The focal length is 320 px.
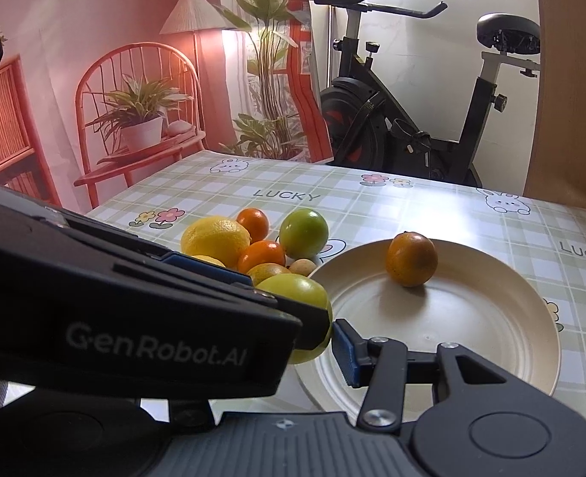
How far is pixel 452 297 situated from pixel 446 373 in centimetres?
18.9

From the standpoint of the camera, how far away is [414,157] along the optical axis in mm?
1066

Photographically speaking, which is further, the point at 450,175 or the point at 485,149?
the point at 485,149

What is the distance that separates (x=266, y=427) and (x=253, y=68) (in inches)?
46.22

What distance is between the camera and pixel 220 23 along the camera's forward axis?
852 millimetres

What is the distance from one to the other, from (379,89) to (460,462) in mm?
1212

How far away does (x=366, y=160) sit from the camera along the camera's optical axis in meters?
1.241

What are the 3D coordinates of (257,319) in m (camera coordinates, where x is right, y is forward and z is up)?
(-0.007, 0.064, -0.017)

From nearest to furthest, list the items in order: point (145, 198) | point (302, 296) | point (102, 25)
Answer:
point (302, 296)
point (145, 198)
point (102, 25)

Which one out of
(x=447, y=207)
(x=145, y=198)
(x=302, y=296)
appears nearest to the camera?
(x=302, y=296)

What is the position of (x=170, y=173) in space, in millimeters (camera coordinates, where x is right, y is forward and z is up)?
(-228, 561, 122)

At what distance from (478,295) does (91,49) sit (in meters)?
0.996

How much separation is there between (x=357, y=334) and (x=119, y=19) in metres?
0.989

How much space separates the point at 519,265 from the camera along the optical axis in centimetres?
26.1

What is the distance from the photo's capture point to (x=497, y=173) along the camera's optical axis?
1.098 meters

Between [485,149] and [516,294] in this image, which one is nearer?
[516,294]

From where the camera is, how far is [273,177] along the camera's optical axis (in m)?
0.492

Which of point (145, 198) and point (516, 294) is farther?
point (145, 198)

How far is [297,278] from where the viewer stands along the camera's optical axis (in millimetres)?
152

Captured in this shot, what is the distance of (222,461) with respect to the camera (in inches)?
1.70

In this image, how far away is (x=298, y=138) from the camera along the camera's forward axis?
3.984 ft

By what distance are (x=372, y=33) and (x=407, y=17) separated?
0.197m

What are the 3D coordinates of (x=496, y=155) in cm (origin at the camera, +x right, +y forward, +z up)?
(82.1, 107.5, 33.8)
